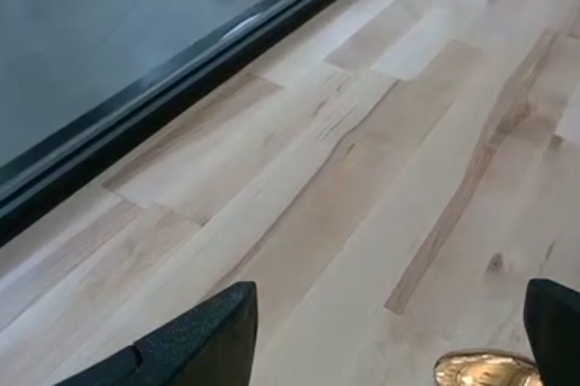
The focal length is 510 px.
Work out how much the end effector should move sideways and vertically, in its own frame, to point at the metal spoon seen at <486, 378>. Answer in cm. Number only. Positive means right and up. +6.5, -12.1
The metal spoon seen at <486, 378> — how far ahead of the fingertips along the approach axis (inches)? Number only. 5.1
